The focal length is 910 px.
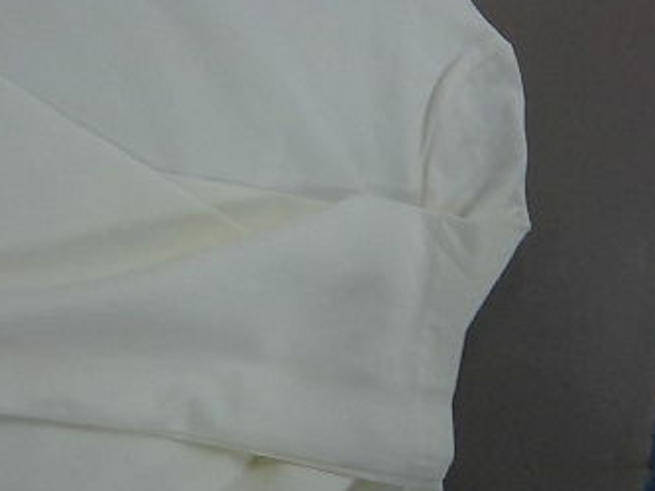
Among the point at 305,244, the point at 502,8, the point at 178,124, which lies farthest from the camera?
the point at 502,8

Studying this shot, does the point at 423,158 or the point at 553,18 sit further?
the point at 553,18

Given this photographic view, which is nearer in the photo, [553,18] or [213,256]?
[213,256]

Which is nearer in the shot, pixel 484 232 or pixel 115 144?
pixel 115 144

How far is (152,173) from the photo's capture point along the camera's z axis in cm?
33.7

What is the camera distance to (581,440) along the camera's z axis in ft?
1.613

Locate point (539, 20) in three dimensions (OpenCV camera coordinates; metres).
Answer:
(0.112, -0.119, 0.481)

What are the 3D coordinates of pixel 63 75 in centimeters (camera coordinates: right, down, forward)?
(-9.2, -6.0, 31.7)

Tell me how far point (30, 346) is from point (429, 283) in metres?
0.187

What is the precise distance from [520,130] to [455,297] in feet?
0.329

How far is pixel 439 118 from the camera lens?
1.422 feet

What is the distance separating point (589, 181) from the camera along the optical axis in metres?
0.503

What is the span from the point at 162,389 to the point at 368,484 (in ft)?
0.351

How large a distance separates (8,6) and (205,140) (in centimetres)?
8.7

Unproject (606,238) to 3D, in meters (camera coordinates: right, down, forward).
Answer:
(0.155, -0.004, 0.512)

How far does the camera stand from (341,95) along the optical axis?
1.298 ft

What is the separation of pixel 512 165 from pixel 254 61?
0.156 m

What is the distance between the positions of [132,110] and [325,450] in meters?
0.150

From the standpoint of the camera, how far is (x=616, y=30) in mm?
523

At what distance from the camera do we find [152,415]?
33.0 cm

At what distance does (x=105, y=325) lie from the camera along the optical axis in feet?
1.050

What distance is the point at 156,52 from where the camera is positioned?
340mm

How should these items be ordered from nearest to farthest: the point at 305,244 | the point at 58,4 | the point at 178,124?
1. the point at 58,4
2. the point at 178,124
3. the point at 305,244
